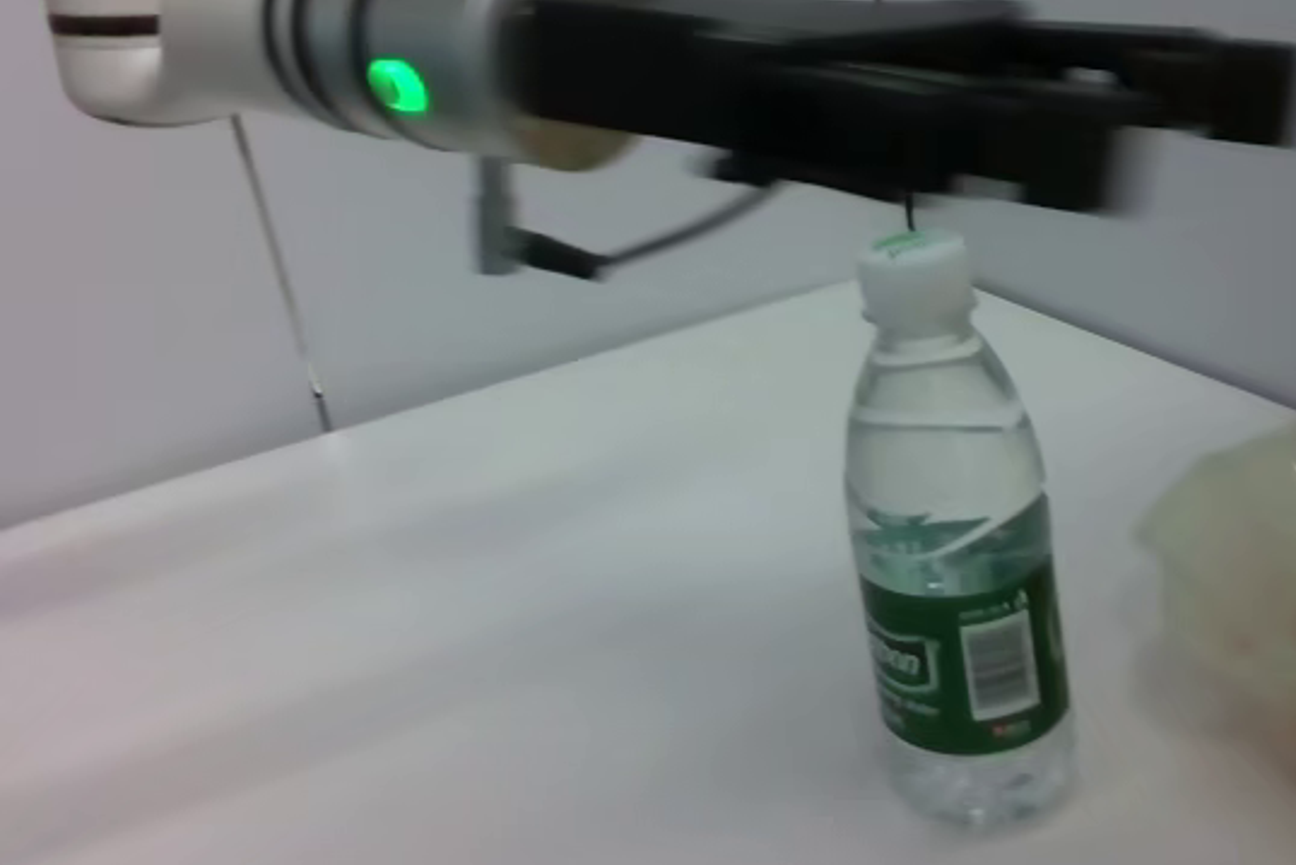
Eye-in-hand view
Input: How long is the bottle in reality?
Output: Approximately 7.2 inches
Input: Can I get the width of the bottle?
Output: Approximately 2.2 inches
